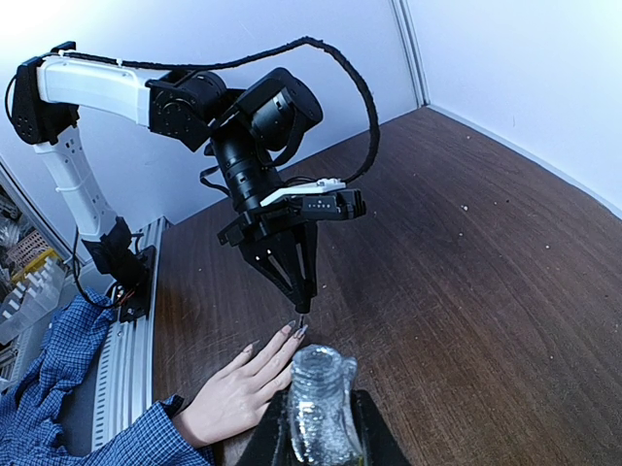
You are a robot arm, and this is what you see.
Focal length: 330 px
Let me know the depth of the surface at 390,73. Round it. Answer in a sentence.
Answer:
The surface at 390,73 lies at roughly 0.75 m from the camera.
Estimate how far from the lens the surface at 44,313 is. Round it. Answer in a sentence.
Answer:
From the look of it, the surface at 44,313 is 0.63 m from the camera.
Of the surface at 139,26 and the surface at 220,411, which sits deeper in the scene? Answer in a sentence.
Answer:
Of the surface at 139,26 and the surface at 220,411, the more distant from the viewpoint is the surface at 139,26.
